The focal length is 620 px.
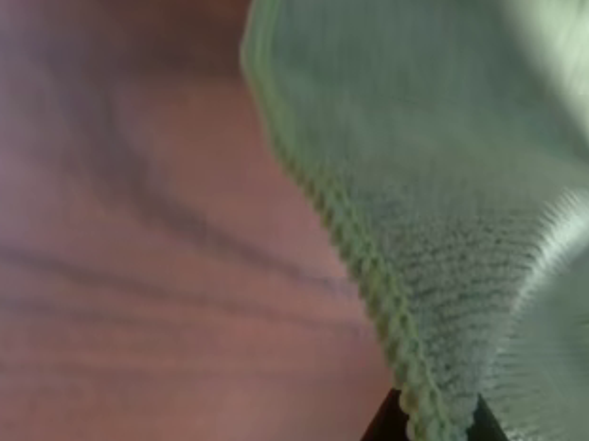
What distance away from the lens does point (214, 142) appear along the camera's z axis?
5.47 inches

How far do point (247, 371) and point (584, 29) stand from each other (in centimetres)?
14.1

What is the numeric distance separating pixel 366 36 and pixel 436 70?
0.069ft

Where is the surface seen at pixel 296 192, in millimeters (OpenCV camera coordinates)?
(1, -7, 157)

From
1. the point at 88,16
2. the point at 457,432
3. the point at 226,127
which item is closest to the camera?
the point at 457,432

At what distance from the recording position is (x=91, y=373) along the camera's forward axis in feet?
0.557

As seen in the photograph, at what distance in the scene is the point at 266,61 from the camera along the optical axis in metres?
0.119

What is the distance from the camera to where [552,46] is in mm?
154

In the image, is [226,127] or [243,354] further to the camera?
[243,354]

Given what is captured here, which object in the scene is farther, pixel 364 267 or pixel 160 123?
pixel 160 123

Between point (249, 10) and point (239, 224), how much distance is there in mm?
55

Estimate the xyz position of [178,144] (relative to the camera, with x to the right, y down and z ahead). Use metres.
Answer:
(-0.023, -0.016, 0.136)

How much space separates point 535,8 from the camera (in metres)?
0.146

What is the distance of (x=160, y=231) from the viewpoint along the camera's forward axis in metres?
0.149

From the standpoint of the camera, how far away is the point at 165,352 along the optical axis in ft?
0.577

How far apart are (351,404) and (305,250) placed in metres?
0.091

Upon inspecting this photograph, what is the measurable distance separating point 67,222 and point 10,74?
3.4cm

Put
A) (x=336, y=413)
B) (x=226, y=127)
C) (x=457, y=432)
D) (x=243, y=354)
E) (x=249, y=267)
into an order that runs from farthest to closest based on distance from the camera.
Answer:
(x=336, y=413) > (x=243, y=354) > (x=249, y=267) > (x=226, y=127) > (x=457, y=432)

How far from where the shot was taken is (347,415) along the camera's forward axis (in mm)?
241

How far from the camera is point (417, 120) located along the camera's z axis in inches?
5.23

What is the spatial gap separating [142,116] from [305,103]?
3.3cm

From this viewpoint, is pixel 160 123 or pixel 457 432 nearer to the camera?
pixel 457 432

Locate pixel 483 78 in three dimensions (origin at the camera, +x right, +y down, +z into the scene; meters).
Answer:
(0.047, -0.035, 0.146)
